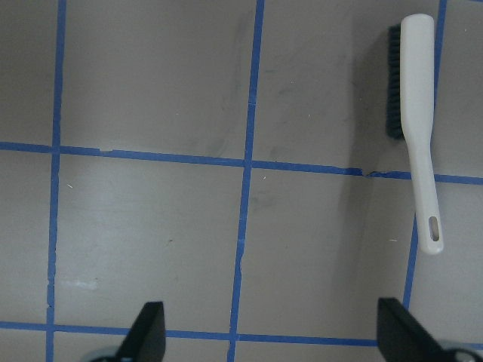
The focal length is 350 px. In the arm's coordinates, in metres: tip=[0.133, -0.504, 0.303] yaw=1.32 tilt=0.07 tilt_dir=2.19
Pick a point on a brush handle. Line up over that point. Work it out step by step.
Brush handle: at (416, 26)
Going straight down, the gripper lands at: (242, 216)
Error right in the picture ≈ 0.201 m
Error up in the picture ≈ 0.224 m
Picture right, in the arm's axes = (cos(yaw), sin(yaw)) = (cos(1.32), sin(1.32)) = (0.248, 0.969)
Picture up, in the arm's axes = (-sin(yaw), cos(yaw)) = (-0.969, 0.248)
Move = error right × picture right + error up × picture up = 0.201 × (0.248, 0.969) + 0.224 × (-0.969, 0.248) = (-0.167, 0.250) m
Goal = tip + move = (0.133, -0.504) + (-0.167, 0.250) = (-0.034, -0.254) m
Distance to move = √((-0.167)² + 0.250²) = 0.301 m
Lined up before the move (within 0.02 m)? 0.301 ≥ 0.02, so no
